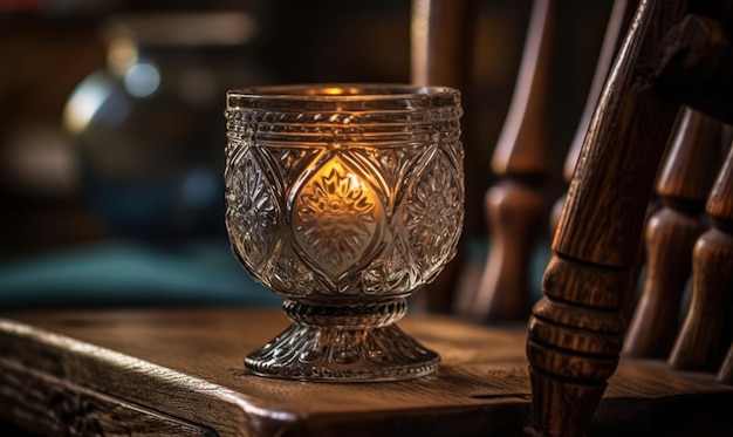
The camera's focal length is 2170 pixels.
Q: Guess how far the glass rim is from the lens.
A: approx. 87.8cm
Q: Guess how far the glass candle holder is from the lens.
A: approx. 79.6cm
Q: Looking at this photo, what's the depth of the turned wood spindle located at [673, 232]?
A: approx. 88.9cm
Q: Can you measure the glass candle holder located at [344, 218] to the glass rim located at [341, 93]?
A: approx. 9.7cm
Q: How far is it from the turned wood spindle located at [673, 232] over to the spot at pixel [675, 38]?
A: approx. 17.2cm
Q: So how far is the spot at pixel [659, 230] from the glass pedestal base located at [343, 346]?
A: approx. 15.8cm
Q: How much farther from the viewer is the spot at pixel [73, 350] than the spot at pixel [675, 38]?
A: approx. 15.3cm
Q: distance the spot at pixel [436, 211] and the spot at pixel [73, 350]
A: approx. 17.4cm
